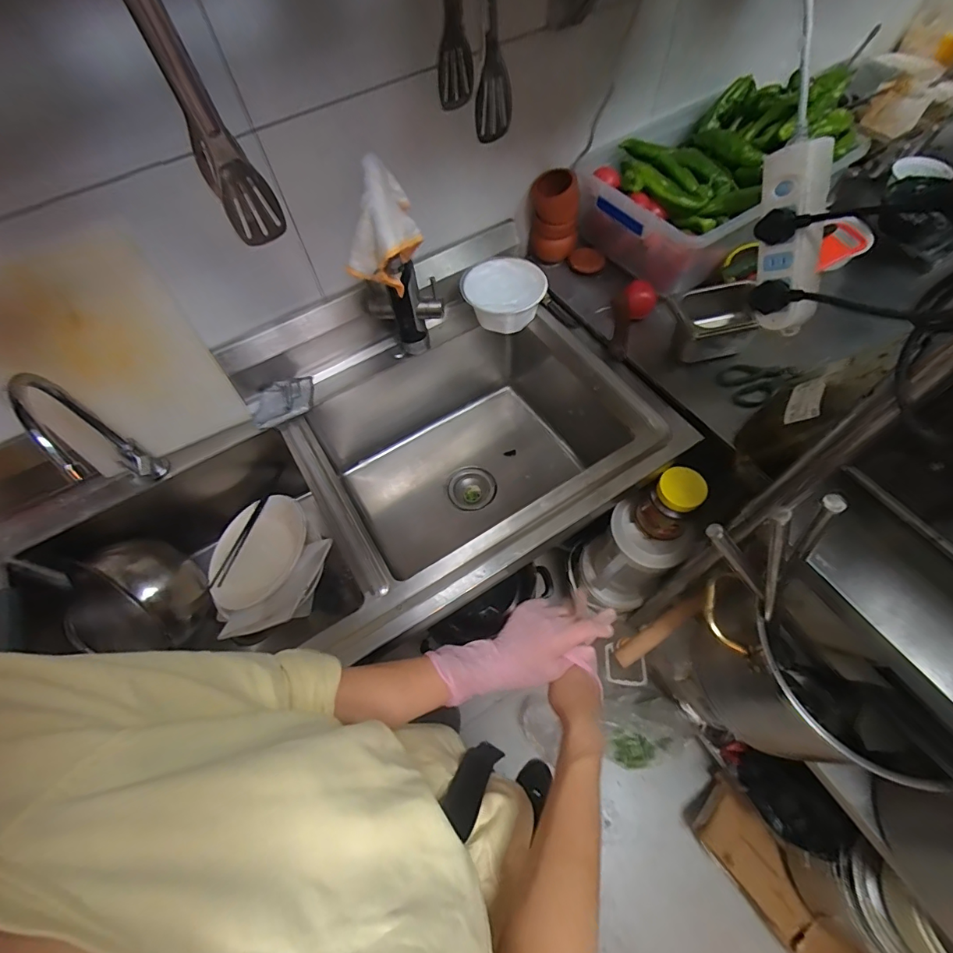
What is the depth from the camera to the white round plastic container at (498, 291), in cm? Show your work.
Edges: (459, 288), (548, 288)
True span across the view ≈ 18.4 cm
Span in pixels = 548 - 459 = 89 px
Focal length ≈ 460 px
Distance = focal length × true span / span in pixels = 460 × 18.4 / 89 = 95.1 cm
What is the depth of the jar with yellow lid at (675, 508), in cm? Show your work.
Edges: (697, 471), (647, 537)
True span across the view ≈ 14.9 cm
Span in pixels = √((697 - 647)² + (537 - 471)²) = 83 px
Distance = focal length × true span / span in pixels = 460 × 14.9 / 83 = 82.6 cm
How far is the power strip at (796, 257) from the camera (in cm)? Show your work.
Edges: (801, 140), (783, 334)
True span across the view ≈ 19.9 cm
Span in pixels = √((801 - 783)² + (334 - 140)²) = 195 px
Distance = focal length × true span / span in pixels = 460 × 19.9 / 195 = 46.9 cm
